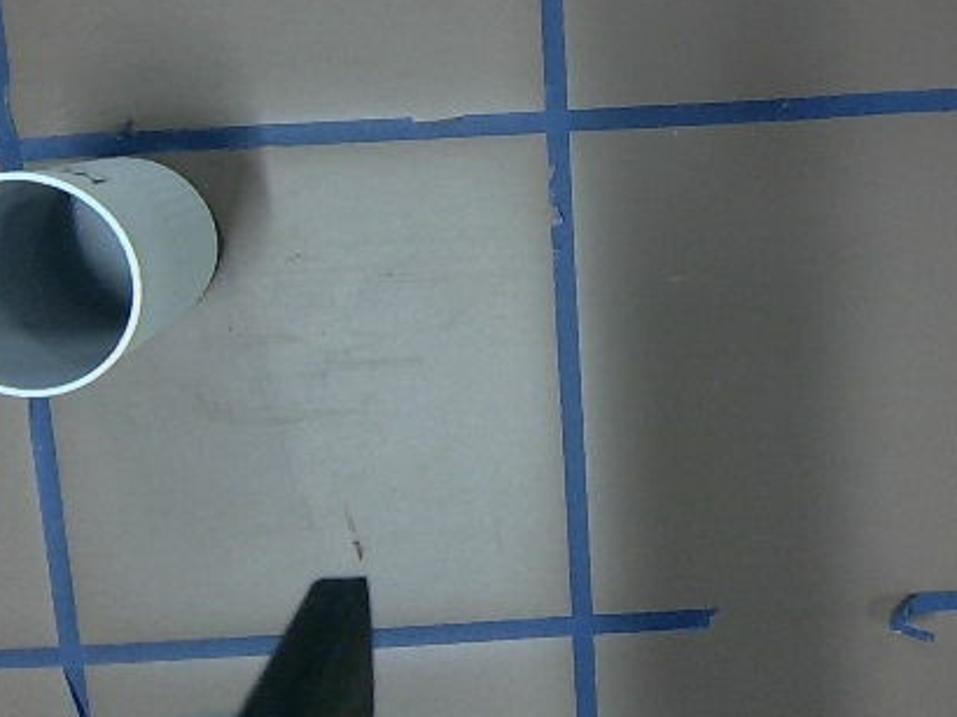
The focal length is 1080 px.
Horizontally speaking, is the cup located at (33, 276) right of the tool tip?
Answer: nope
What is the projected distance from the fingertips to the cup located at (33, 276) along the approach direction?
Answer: It's 29.9 cm.
